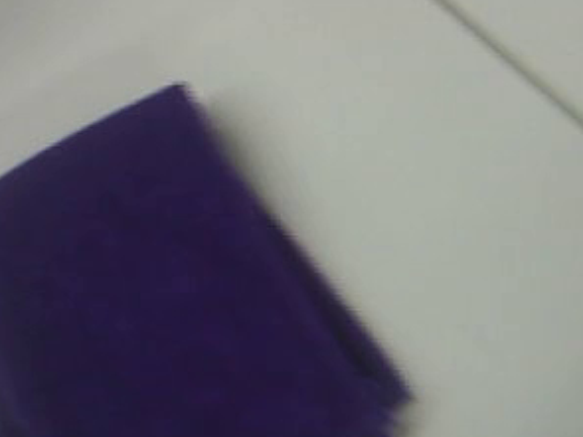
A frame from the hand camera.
Q: The point at [303, 275] from the point at [396, 402], distance?
(A) 2 cm
(B) 10 cm
(C) 3 cm
(D) 6 cm
A: D
Q: Compute the depth of the point at [390, 230] in camera coordinates.
(A) 22 cm
(B) 37 cm
A: B
Q: Which is further off, the point at [200, 60] or the point at [176, 434]?
(A) the point at [176, 434]
(B) the point at [200, 60]
A: B
Q: Looking at this photo, what's the depth of the point at [153, 208]?
(A) 21 cm
(B) 35 cm
A: B
Q: Depth to the point at [546, 414], please.
(A) 8 cm
(B) 17 cm
(C) 35 cm
A: C
Q: Please report the distance between the lens and the point at [303, 275].
(A) 36 cm
(B) 18 cm
A: A
Q: Length of the straight line joining the point at [546, 414] and the point at [153, 208]?
(A) 32 cm
(B) 11 cm
(C) 23 cm
(D) 16 cm
A: D
Q: So how far is the point at [200, 60] from the point at [390, 230]?
(A) 22 cm
(B) 10 cm
(C) 15 cm
A: B
